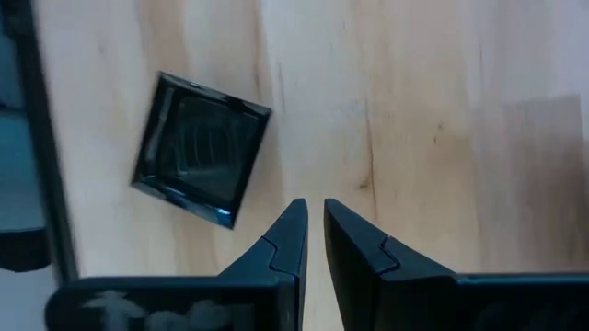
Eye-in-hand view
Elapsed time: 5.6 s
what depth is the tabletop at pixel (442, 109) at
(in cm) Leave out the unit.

13.6

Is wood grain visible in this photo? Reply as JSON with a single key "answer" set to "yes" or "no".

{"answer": "yes"}

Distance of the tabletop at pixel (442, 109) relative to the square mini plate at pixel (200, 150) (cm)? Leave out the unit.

12.2

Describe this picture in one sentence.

A dark, shiny square item lies on a pale wooden surface, with a black gripper at the bottom of the view and part of another dark-edged object on the left.

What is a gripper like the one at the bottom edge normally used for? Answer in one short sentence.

It is used to grasp and move objects.

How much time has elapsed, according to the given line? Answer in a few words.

5.6 seconds

